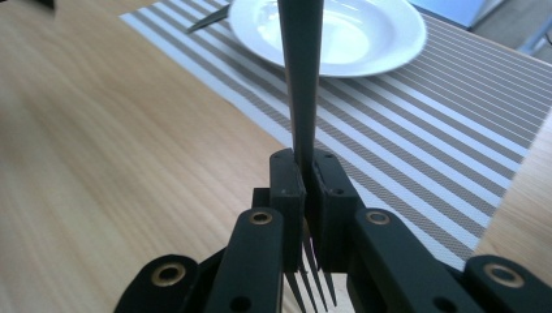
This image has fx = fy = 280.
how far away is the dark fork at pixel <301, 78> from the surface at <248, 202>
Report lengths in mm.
162 mm
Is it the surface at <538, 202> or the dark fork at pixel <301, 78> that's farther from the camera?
the surface at <538, 202>
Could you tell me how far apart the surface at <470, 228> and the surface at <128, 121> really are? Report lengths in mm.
293 mm
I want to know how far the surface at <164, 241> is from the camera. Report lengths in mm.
193 mm
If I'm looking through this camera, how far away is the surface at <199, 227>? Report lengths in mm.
199 mm
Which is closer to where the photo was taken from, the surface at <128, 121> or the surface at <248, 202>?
the surface at <248, 202>
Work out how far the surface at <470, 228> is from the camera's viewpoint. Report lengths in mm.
204 mm
